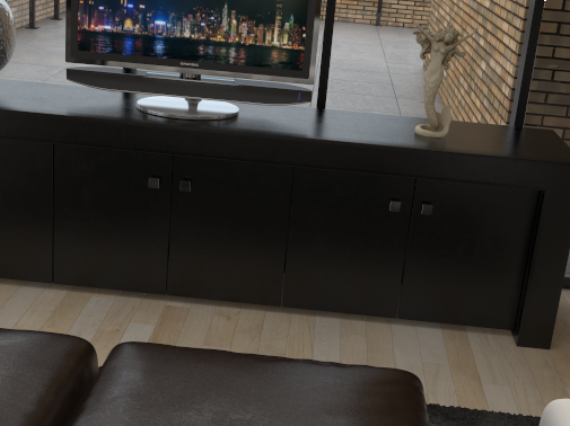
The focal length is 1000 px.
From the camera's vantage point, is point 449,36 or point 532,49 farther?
point 532,49

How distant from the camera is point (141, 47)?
12.9 ft

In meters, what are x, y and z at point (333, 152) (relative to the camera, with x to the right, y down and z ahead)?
(0.18, -0.22, 3.69)

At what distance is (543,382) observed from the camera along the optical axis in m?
3.57

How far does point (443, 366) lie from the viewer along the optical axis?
11.9ft

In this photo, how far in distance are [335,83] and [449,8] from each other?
57 cm

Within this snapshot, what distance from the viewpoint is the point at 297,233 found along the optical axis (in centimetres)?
387

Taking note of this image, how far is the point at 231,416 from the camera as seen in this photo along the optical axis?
2.13 m

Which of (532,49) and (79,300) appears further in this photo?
(532,49)

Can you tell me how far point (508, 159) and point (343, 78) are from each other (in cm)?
101

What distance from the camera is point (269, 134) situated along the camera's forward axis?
12.1ft

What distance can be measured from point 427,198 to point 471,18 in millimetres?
946

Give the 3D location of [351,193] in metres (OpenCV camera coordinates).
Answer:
(0.25, -0.07, 3.82)

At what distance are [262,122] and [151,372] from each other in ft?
5.72

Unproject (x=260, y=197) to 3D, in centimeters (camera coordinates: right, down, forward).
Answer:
(-10, -6, 384)

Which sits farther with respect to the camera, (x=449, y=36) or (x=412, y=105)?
(x=412, y=105)

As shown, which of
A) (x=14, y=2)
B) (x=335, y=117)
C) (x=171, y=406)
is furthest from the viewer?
(x=14, y=2)

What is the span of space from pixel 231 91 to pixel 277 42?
26cm

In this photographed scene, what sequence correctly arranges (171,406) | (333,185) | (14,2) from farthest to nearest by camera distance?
(14,2) > (333,185) > (171,406)

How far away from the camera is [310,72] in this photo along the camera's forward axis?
12.8ft

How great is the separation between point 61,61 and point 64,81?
0.29ft

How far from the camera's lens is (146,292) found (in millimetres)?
3979

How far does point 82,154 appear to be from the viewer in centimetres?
383
